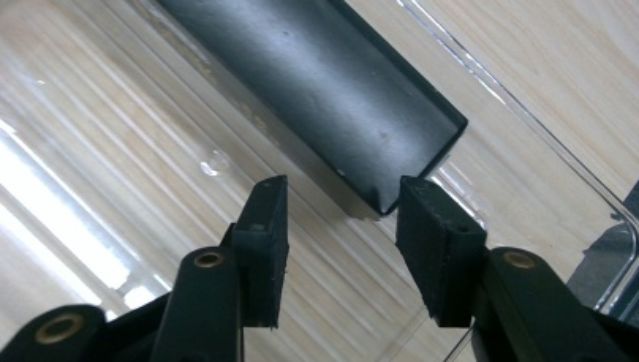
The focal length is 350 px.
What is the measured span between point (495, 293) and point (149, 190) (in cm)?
15.2

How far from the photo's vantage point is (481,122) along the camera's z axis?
0.193 m

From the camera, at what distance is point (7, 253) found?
0.497ft

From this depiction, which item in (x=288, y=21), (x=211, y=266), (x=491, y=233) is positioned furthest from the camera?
(x=491, y=233)

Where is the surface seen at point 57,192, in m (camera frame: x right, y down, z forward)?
(-0.122, 0.005, 0.157)

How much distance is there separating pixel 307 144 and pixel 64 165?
0.122m

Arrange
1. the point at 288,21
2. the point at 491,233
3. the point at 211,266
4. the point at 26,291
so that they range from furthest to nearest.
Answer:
the point at 491,233, the point at 26,291, the point at 288,21, the point at 211,266

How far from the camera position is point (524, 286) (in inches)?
2.44

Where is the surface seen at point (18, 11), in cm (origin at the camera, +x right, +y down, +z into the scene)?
(-14.6, -8.2, 16.4)

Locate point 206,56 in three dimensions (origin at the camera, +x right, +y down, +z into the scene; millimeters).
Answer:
(-42, -46, 125)

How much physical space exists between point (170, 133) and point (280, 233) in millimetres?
110

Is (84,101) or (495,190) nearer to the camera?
(84,101)

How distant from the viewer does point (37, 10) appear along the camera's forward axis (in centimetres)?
16.5

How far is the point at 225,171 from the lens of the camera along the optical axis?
16.9cm

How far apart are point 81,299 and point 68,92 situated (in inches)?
3.86

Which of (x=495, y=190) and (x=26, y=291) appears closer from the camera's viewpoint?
(x=26, y=291)

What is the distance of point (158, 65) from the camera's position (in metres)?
0.170

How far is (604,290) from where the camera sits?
0.191 metres

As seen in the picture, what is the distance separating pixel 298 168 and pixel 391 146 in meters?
0.061

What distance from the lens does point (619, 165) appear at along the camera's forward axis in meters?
0.202

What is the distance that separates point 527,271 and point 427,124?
0.236ft

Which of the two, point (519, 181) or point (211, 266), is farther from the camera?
point (519, 181)

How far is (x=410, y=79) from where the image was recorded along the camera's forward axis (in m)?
0.128
